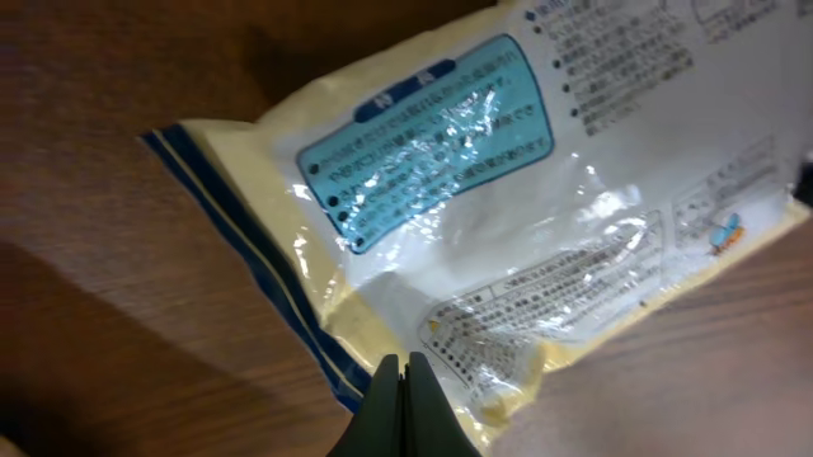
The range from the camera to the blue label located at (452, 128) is 4 inches.
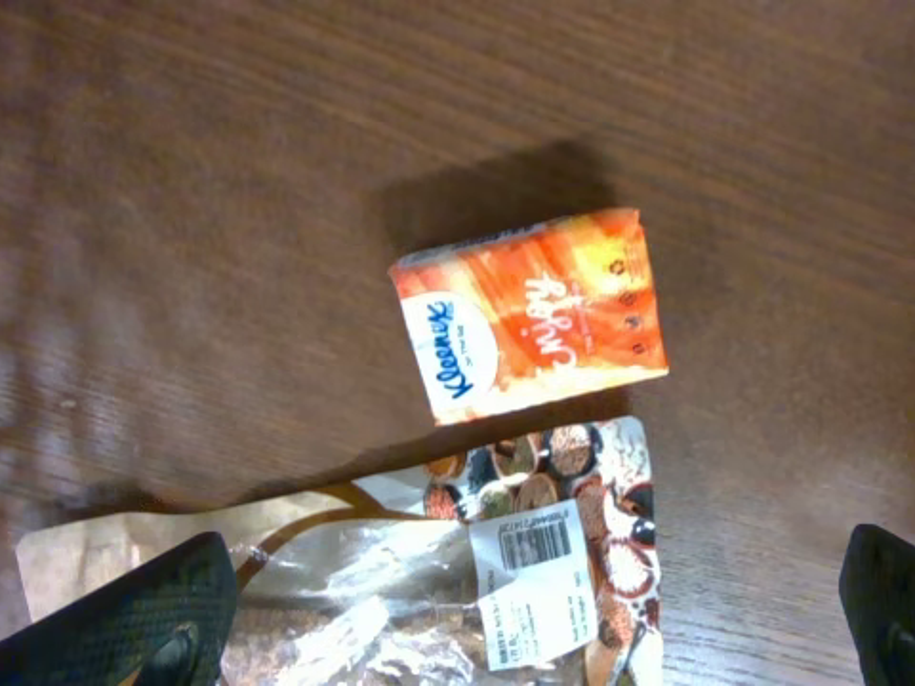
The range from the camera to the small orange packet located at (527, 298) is 7 inches.
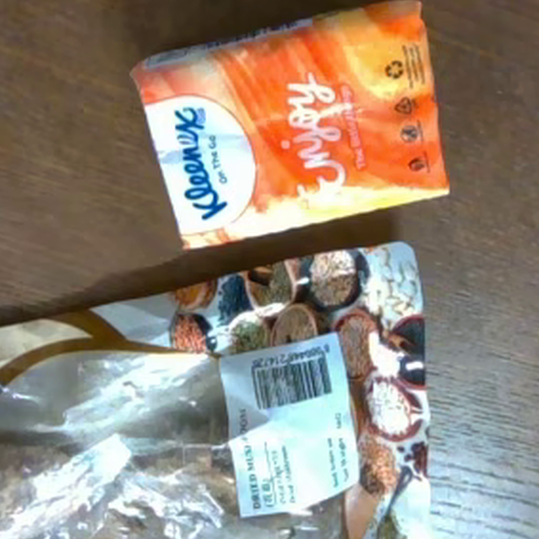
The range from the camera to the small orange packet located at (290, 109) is 6 inches.
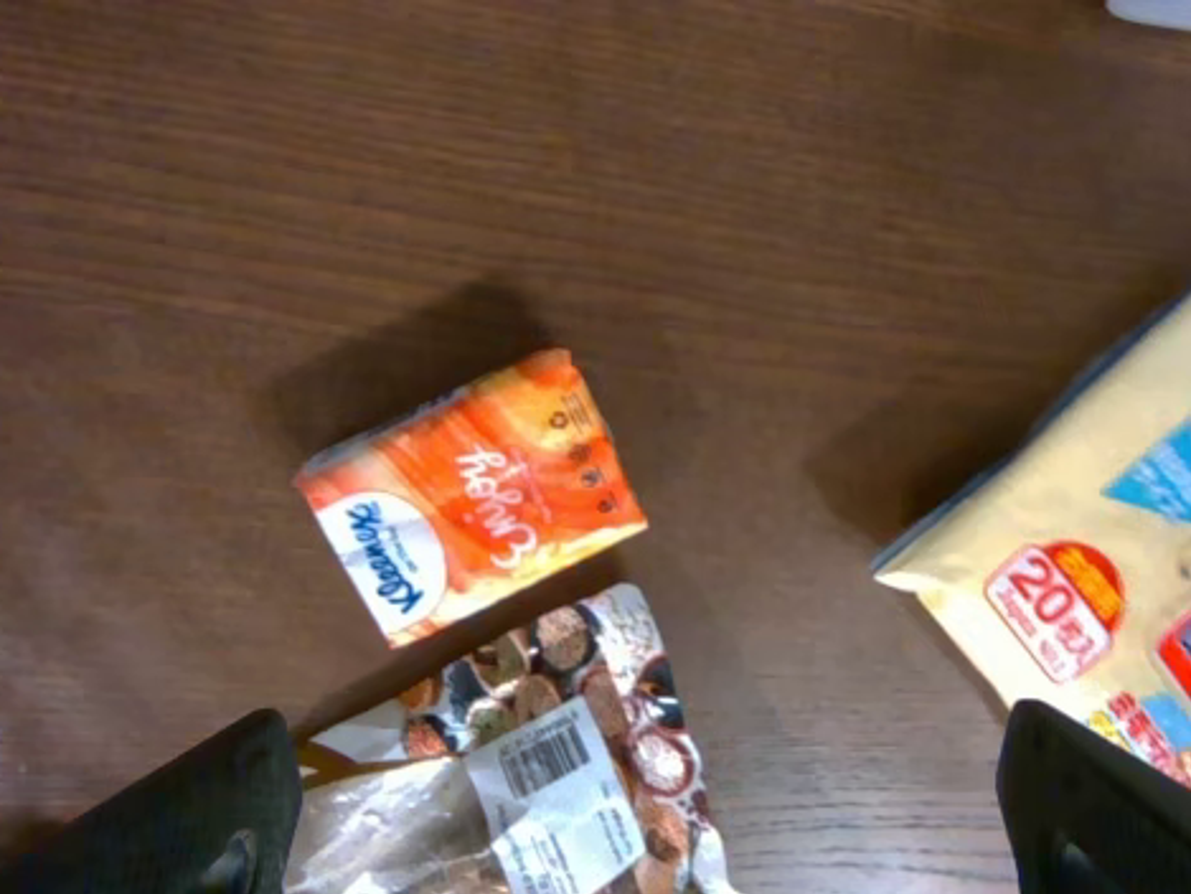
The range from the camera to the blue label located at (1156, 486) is 9 inches.
